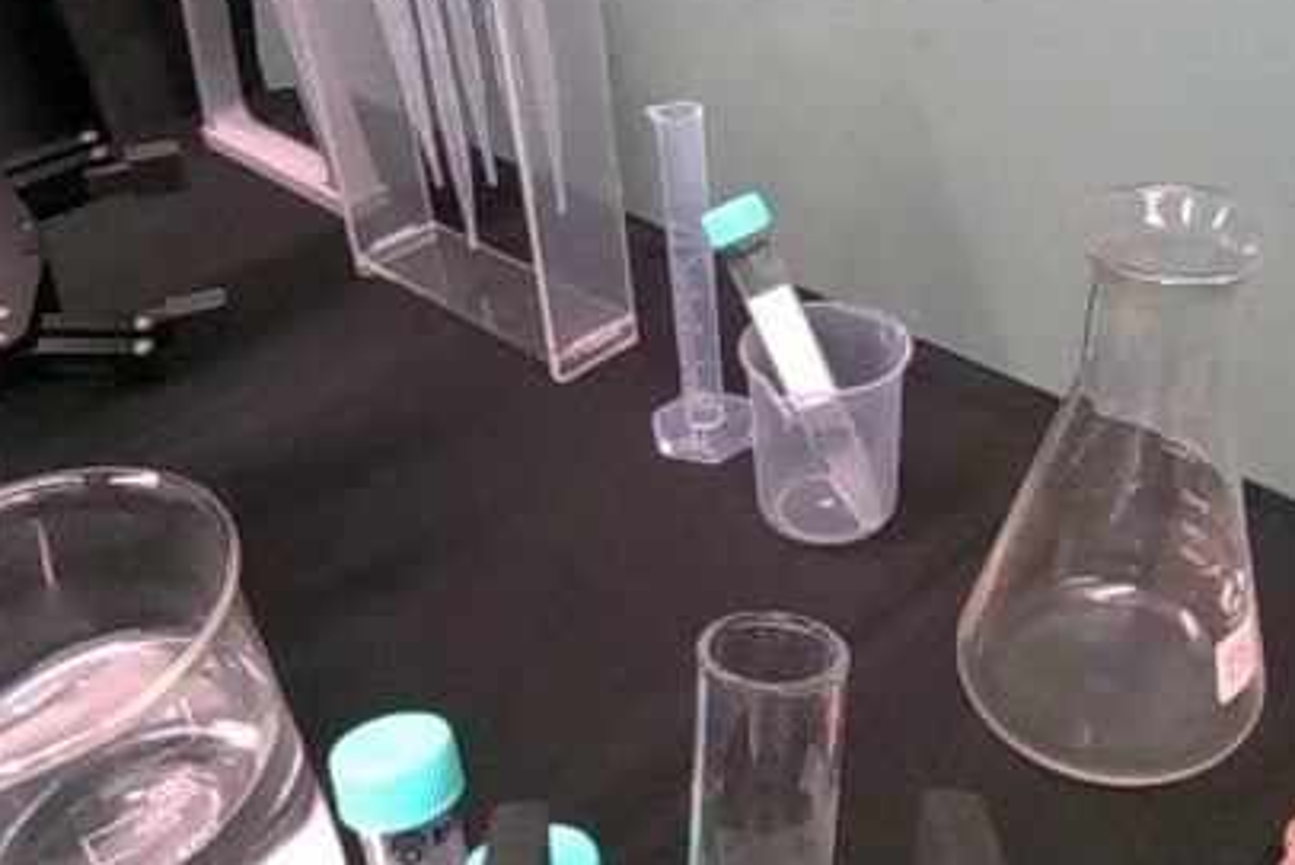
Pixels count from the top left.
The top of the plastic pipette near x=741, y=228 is 10.9 centimetres above the table.
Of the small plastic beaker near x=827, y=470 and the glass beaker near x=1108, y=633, the glass beaker is taller.
